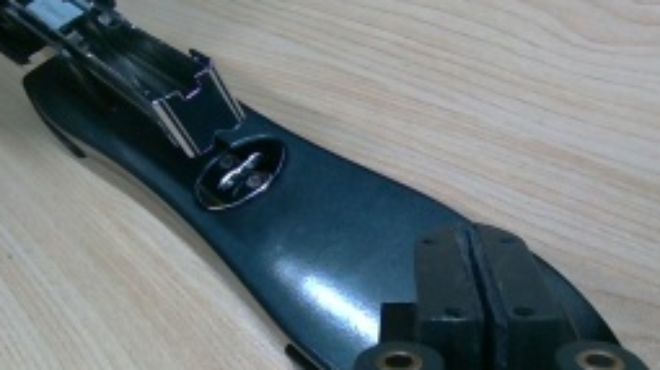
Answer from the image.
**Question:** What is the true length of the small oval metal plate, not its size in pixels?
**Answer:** 2.7 centimeters

